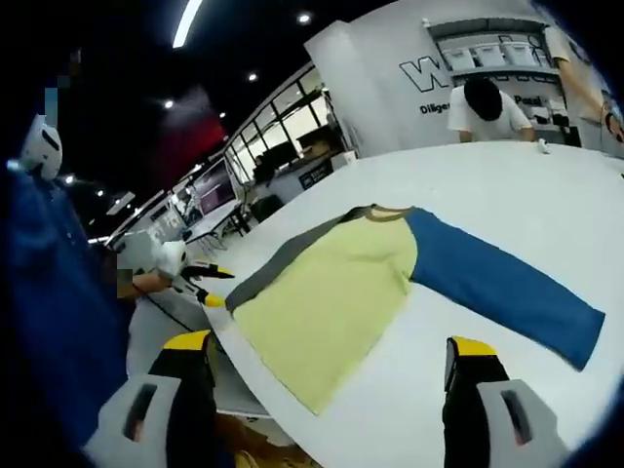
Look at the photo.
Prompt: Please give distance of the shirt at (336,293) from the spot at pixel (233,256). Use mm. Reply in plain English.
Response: Taking depth into account, the shirt at (336,293) and the spot at pixel (233,256) are 544 mm apart.

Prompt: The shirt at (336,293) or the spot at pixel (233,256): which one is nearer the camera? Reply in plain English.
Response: Looking at the shirt at (336,293) and the spot at pixel (233,256), the camera sits closer to the shirt at (336,293).

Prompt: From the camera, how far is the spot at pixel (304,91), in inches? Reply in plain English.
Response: The depth of the spot at pixel (304,91) is 130.5 in.

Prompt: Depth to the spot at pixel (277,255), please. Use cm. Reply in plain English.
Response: The spot at pixel (277,255) has a depth from the camera of 57.1 cm.

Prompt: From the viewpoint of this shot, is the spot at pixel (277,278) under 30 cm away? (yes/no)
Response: no

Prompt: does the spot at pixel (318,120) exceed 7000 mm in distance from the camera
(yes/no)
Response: no

